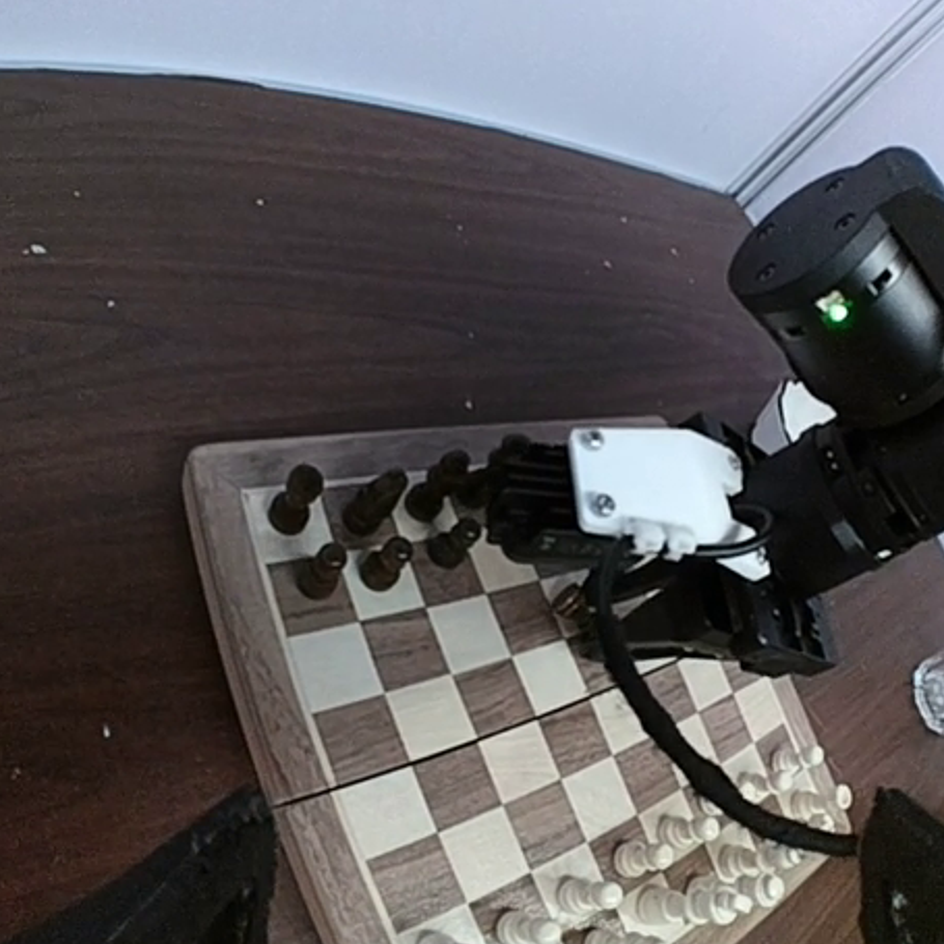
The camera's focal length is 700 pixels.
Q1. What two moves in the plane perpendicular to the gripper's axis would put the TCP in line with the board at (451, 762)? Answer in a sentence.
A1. To line the gripper up with the board at (451, 762) in its own frame, it should move 1.8 inches to the left and 4.7 inches down.

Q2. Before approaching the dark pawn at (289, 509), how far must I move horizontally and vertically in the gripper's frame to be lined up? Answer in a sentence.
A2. Go 4.2 inches to the left and 1.1 inches down.

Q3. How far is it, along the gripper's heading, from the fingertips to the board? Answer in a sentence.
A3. It's 4.8 inches.

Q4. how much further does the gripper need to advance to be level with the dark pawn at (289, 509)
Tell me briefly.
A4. Approximately 6.4 inches.

